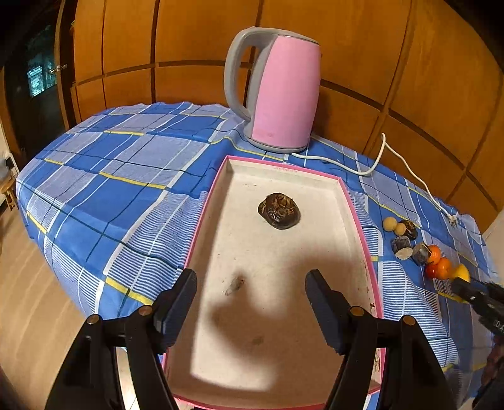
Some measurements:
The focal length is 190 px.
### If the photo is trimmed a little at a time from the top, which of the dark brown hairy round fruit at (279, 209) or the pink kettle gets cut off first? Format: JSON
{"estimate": "the pink kettle"}

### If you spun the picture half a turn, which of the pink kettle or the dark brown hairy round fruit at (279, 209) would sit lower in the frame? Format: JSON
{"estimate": "the pink kettle"}

